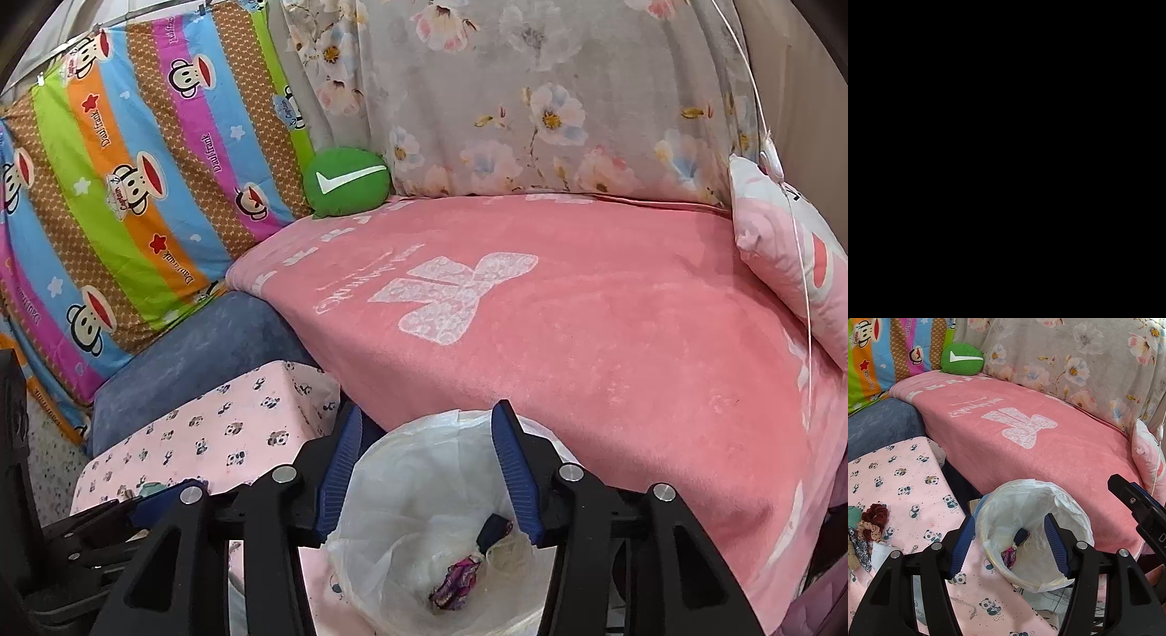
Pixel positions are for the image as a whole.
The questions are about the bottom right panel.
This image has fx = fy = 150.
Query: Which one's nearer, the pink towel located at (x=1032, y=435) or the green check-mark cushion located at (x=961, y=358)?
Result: the pink towel
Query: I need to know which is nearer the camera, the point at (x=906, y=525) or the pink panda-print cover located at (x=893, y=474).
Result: the point at (x=906, y=525)
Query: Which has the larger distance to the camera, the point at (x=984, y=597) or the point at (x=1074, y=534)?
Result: the point at (x=1074, y=534)
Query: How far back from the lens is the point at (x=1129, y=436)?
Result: approximately 68.7 cm
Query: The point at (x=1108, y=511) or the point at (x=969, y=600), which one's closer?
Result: the point at (x=969, y=600)
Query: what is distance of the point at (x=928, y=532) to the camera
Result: approximately 25.2 cm
